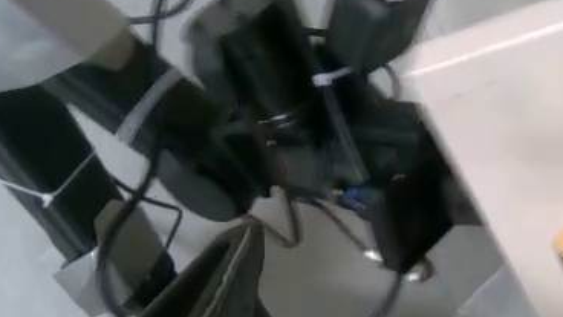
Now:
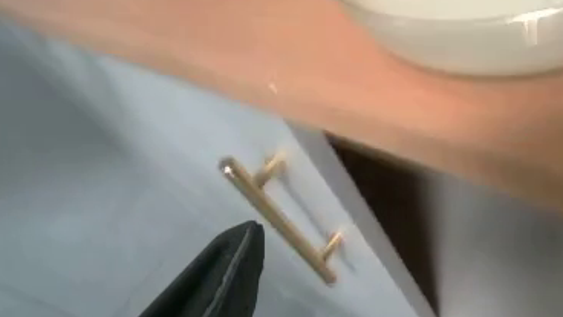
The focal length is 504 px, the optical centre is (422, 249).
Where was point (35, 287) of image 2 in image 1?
hidden
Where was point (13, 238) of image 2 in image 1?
hidden
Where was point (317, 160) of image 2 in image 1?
out of view
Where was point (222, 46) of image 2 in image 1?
out of view
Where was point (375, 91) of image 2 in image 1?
out of view
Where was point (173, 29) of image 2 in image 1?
out of view
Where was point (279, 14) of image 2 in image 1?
out of view
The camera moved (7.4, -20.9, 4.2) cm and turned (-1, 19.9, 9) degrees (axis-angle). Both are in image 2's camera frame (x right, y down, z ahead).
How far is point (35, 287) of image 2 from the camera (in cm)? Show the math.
In image 1: hidden, so can't triangulate
Estimated depth: about 58.9 cm
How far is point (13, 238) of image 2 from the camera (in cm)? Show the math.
In image 1: hidden, so can't triangulate
Estimated depth: about 54.8 cm
